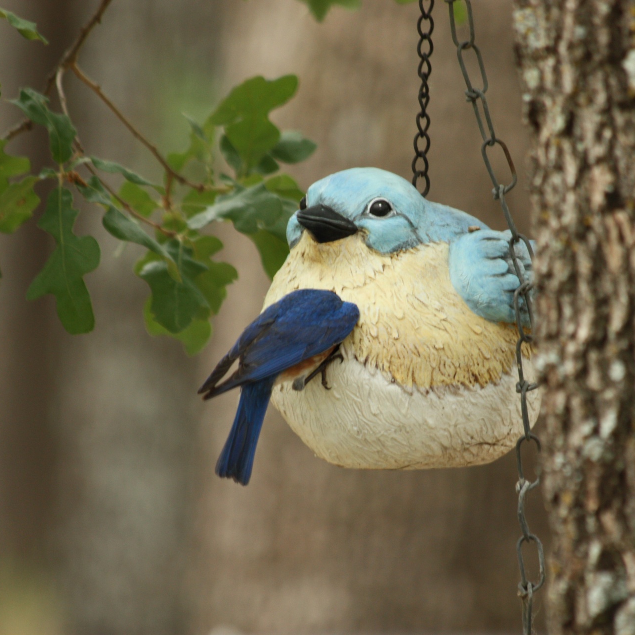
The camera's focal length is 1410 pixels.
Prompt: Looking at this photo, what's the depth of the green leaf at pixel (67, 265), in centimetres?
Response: That's 84.6 centimetres.

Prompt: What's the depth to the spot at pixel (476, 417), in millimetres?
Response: About 811 millimetres.

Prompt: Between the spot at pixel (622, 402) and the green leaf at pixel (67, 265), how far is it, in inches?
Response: 13.8 inches or so.

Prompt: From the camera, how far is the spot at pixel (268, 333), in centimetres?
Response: Somewhere near 81.0 centimetres.

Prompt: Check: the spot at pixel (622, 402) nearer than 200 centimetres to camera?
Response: yes

